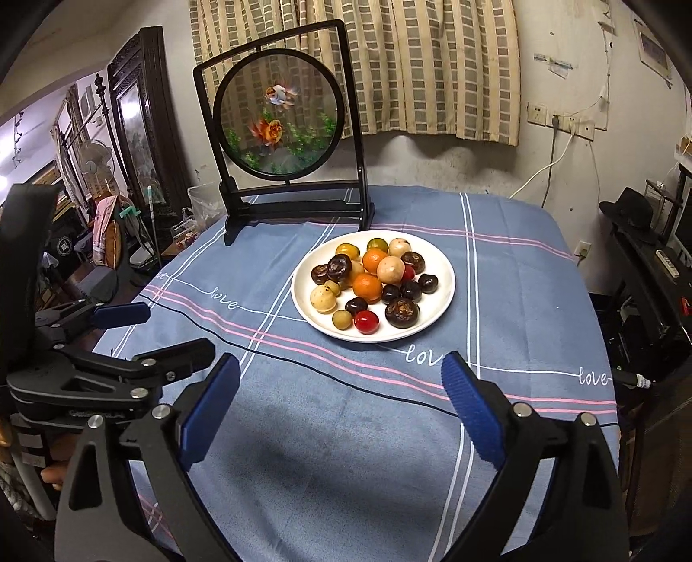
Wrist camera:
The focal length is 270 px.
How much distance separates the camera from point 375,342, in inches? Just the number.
12.5
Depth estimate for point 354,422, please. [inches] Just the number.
10.8
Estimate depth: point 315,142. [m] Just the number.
0.483
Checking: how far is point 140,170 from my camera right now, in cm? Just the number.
130.9
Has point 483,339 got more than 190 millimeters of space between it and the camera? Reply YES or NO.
YES.
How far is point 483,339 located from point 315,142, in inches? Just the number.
18.4
